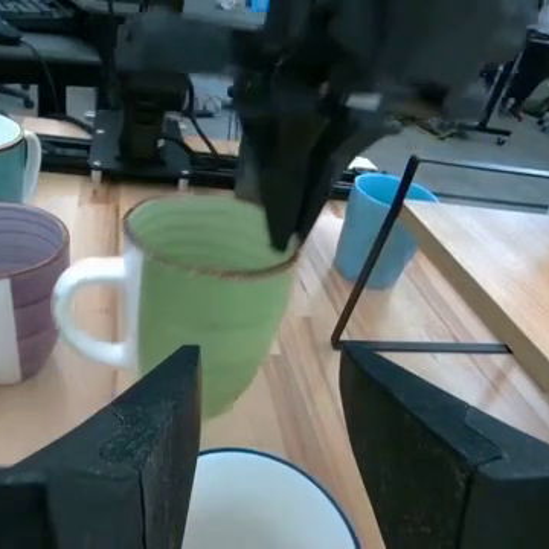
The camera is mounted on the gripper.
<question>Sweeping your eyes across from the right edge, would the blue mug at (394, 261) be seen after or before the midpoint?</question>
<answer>before</answer>
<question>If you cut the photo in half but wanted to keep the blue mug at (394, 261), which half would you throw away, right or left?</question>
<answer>left</answer>
